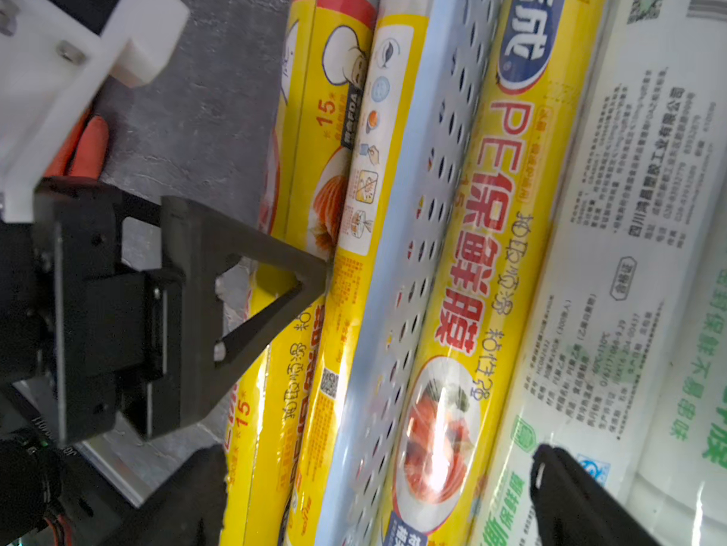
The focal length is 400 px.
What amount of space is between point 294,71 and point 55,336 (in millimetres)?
125

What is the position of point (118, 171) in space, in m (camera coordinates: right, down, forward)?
(-0.160, -0.062, 0.262)

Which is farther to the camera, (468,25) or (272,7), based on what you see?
(272,7)

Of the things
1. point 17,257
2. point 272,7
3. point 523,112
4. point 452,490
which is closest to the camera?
point 17,257

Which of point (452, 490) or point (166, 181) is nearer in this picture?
point (452, 490)

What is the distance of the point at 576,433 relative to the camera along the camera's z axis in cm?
13.8

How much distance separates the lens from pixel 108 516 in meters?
0.284

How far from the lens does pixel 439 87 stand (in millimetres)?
115

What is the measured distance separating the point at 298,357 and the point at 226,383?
50mm

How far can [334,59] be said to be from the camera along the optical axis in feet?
0.539

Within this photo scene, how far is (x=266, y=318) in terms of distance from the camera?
0.532 feet

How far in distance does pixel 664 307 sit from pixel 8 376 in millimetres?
199

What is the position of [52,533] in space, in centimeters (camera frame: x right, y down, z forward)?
(-22.1, 17.1, 29.9)

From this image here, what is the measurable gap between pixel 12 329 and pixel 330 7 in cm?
15.3

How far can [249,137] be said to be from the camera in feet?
0.745

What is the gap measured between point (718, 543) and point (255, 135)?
0.249m

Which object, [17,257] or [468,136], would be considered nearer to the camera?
[17,257]

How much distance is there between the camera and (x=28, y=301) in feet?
0.395

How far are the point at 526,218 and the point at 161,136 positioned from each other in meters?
0.221

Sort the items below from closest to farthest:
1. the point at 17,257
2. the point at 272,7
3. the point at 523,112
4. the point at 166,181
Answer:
the point at 17,257
the point at 523,112
the point at 272,7
the point at 166,181

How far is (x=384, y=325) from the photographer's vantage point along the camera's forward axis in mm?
125

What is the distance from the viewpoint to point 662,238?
124 millimetres

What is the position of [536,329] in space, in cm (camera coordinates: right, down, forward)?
(6.4, 1.9, 14.9)
